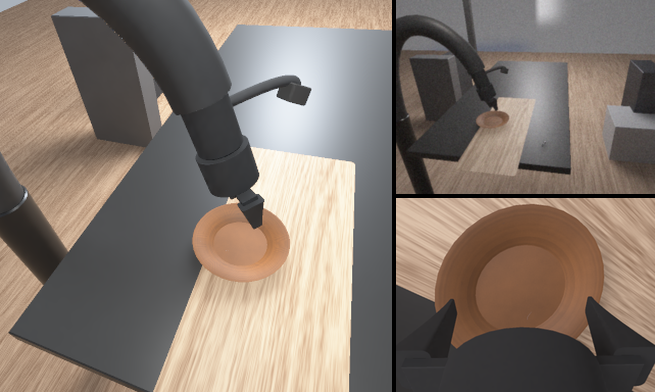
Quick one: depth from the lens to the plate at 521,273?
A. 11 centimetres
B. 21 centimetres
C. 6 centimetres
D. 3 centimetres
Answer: B. 21 centimetres
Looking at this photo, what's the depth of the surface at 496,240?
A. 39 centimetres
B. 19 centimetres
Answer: B. 19 centimetres
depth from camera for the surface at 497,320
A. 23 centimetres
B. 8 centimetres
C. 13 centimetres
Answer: A. 23 centimetres
